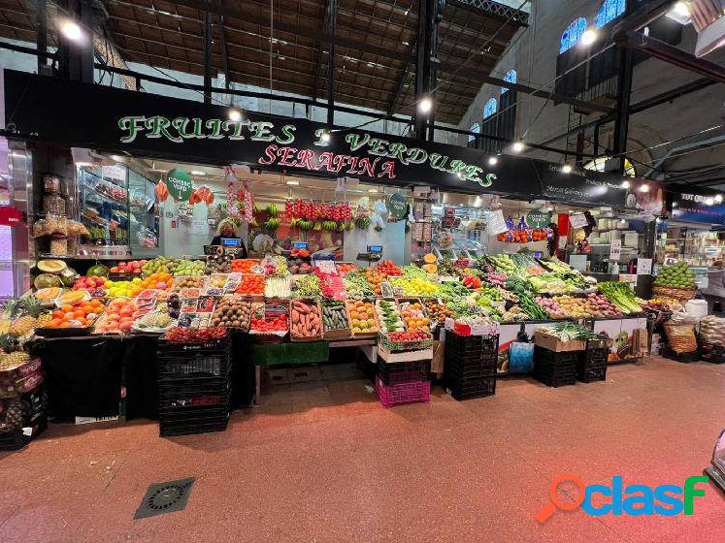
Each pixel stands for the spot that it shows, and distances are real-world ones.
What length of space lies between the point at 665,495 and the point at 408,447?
2040mm

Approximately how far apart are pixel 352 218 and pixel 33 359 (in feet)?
19.6

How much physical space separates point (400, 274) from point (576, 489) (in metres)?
4.02

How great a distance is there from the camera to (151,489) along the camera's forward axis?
92.1 inches

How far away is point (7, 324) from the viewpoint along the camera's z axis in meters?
3.17

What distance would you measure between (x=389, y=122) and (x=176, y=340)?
1192 centimetres

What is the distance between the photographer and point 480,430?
3.31 meters

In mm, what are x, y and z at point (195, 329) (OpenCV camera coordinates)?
(-1817, 628, 3295)

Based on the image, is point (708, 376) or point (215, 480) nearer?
point (215, 480)

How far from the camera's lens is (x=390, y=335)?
12.9 ft

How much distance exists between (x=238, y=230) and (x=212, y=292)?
12.2ft

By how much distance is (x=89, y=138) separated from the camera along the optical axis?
4.08 m

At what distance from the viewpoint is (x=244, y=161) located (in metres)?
4.79

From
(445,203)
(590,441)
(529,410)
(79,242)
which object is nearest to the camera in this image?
(590,441)

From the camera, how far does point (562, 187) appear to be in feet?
23.7

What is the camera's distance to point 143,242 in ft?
25.7

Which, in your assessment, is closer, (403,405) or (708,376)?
(403,405)

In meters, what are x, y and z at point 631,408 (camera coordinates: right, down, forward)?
(3.46, 1.77, 3.90)

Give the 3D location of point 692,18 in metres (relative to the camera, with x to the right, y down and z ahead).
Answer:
(2.46, -1.89, 2.26)

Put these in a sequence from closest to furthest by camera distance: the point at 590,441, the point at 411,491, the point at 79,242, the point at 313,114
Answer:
1. the point at 411,491
2. the point at 590,441
3. the point at 79,242
4. the point at 313,114

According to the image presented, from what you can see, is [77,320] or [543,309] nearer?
[77,320]

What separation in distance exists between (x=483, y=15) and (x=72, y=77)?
9.40 meters

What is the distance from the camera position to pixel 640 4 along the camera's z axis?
7473 millimetres
